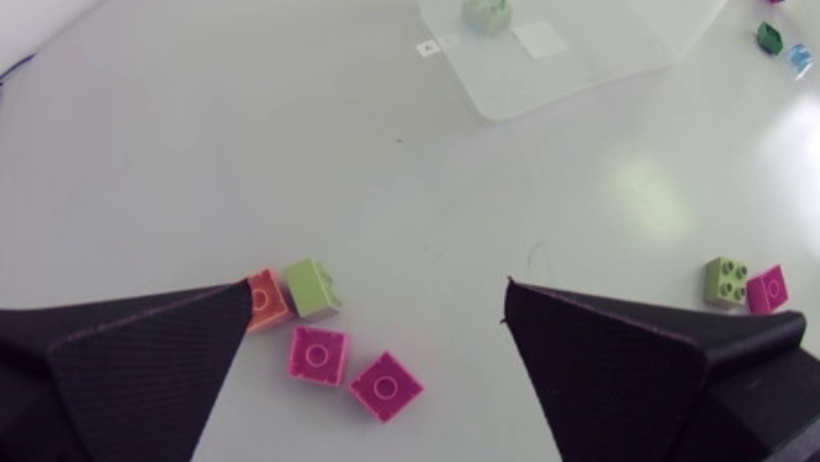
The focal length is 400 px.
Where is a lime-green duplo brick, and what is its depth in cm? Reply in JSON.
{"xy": [309, 279], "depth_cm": 22.8}
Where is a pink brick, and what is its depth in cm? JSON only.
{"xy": [384, 387], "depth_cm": 20.8}
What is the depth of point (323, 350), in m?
0.220
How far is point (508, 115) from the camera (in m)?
0.294
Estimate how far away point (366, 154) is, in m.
0.293
